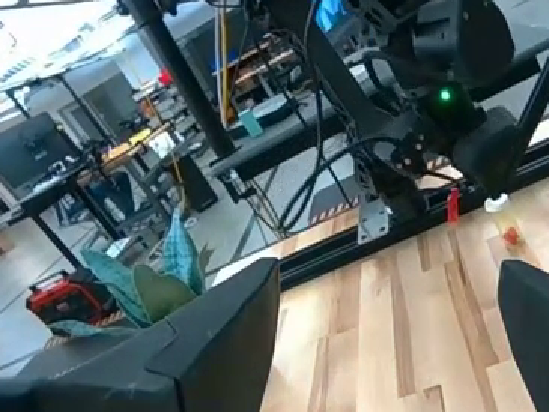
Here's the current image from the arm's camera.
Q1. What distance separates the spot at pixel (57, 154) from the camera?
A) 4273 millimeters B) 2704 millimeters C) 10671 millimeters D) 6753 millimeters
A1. A

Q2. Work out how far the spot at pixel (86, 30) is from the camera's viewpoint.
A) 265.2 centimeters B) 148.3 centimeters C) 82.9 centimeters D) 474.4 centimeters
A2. D

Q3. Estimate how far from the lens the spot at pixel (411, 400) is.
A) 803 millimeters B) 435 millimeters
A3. B

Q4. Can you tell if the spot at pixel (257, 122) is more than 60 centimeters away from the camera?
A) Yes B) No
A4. A

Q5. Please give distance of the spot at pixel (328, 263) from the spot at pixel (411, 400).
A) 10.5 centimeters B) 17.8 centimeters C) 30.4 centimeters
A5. C

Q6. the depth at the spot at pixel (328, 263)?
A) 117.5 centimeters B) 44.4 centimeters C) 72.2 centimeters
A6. C

